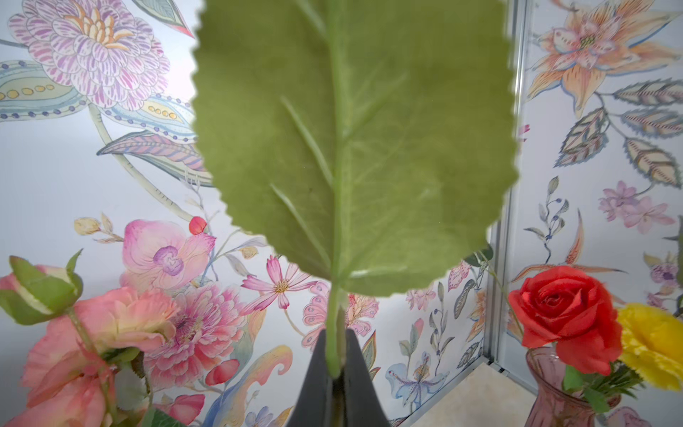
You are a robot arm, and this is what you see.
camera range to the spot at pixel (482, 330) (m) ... 0.676
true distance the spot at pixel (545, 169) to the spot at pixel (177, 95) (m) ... 0.713
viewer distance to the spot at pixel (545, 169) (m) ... 0.551
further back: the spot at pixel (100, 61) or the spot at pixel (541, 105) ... spot at pixel (541, 105)
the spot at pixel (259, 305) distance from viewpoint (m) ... 0.322
